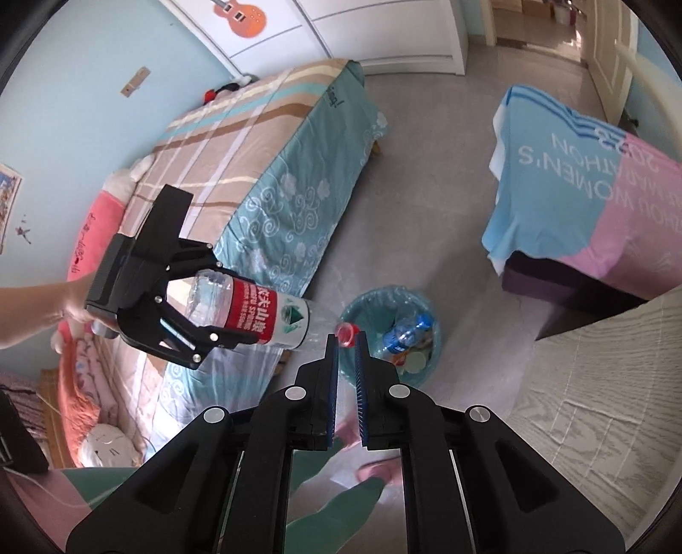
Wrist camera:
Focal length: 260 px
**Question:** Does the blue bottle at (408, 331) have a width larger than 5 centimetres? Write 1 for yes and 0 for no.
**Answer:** 1

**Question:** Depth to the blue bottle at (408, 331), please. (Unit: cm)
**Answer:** Around 53.9 centimetres.

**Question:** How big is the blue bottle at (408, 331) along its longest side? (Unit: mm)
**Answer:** Around 124 millimetres.

